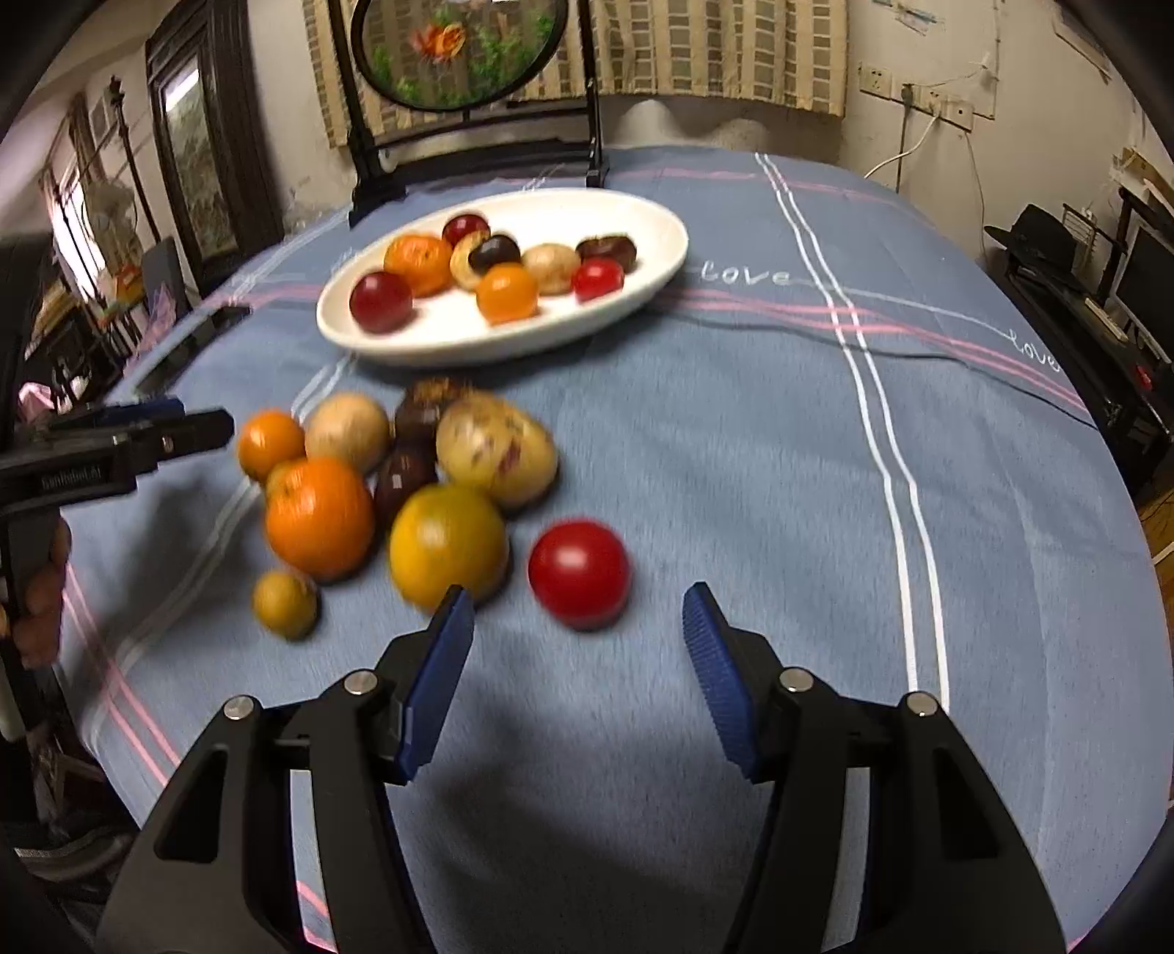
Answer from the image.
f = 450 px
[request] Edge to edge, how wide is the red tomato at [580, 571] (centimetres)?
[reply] 2.9 cm
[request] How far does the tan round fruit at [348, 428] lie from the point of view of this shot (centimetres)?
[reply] Looks like 17.8 cm.
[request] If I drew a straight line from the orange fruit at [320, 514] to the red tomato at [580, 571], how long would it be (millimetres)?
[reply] Straight line: 92 mm.
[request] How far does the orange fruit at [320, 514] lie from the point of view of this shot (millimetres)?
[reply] It's 137 mm away.
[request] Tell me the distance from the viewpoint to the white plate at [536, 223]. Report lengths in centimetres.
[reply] Maybe 34.8 cm.
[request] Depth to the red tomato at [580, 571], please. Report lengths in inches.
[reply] It's about 4.9 in away.
